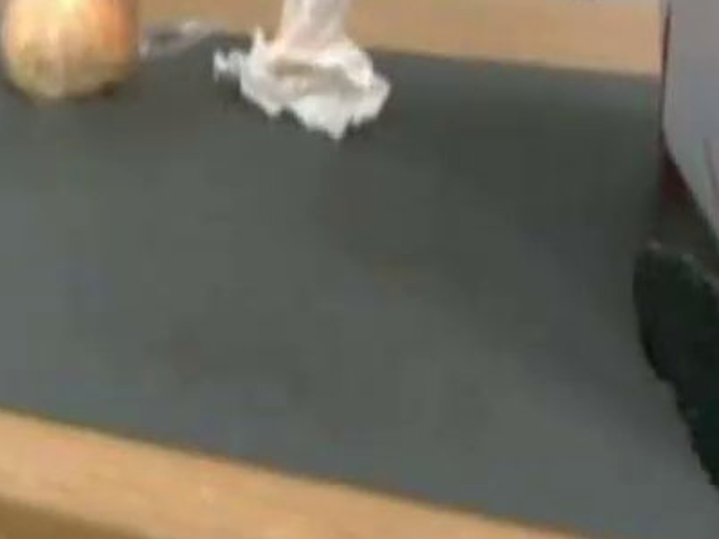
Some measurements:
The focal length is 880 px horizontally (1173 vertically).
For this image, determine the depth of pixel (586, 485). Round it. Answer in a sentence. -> Pixel (586, 485) has a depth from the camera of 27 centimetres.
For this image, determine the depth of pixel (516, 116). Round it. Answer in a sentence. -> Pixel (516, 116) has a depth from the camera of 52 centimetres.
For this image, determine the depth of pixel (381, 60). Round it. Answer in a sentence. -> Pixel (381, 60) has a depth from the camera of 59 centimetres.
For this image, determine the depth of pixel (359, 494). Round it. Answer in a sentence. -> Pixel (359, 494) has a depth from the camera of 26 centimetres.
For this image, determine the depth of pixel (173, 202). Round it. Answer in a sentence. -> Pixel (173, 202) has a depth from the camera of 39 centimetres.
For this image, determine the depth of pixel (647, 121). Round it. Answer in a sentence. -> Pixel (647, 121) has a depth from the camera of 54 centimetres.
